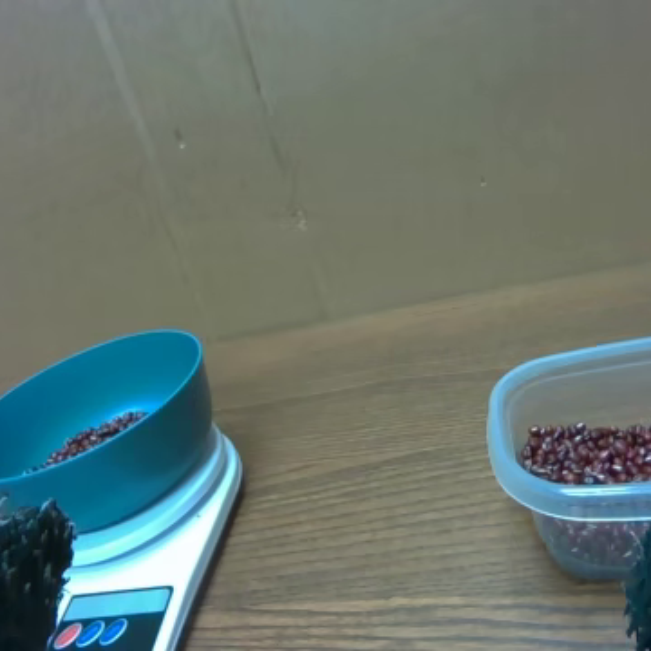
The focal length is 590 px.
* **fingertips to the blue bowl seen at <138, 373> along approach axis:** 0.334 metres
* **the blue bowl seen at <138, 373> left-right relation to gripper:** left
